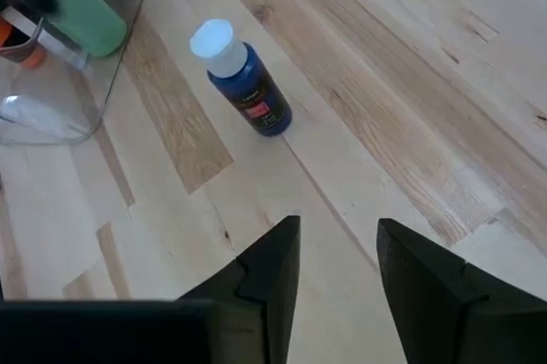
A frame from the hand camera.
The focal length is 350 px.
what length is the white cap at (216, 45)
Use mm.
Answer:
Around 32 mm.
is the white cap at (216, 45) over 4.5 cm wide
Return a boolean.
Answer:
False
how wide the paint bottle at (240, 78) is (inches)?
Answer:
Around 1.3 in.
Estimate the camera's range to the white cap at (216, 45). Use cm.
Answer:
Around 19.3 cm.
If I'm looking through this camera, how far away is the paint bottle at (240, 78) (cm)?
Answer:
Around 21.2 cm.
